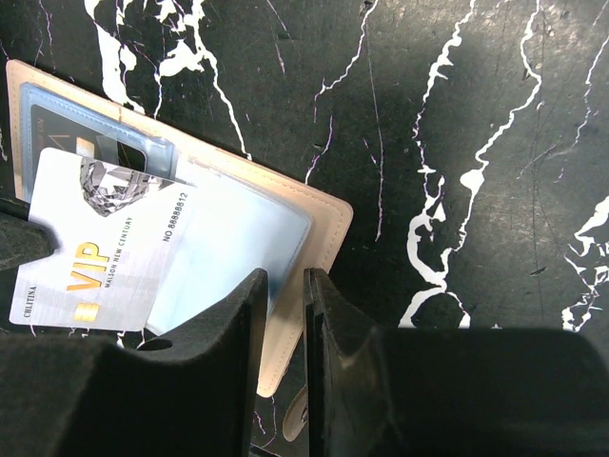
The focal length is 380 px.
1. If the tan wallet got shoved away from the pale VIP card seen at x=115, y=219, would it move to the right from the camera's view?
yes
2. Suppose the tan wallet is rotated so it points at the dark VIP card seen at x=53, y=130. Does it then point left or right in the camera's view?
left
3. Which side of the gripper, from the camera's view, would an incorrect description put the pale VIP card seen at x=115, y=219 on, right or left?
right
